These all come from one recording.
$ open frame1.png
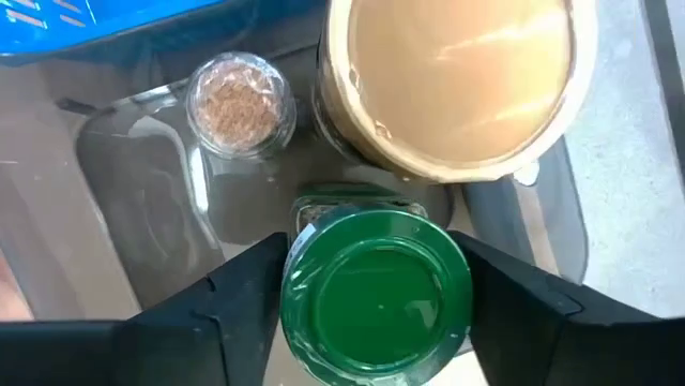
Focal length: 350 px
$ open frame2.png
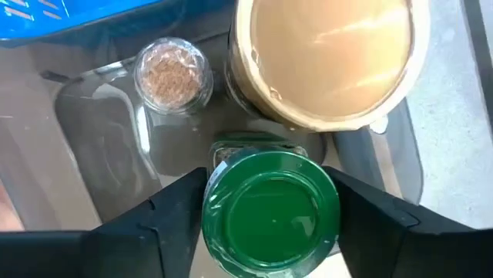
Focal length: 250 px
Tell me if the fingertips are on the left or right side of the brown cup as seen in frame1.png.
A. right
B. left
B.
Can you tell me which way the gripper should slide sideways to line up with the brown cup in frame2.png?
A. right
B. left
A.
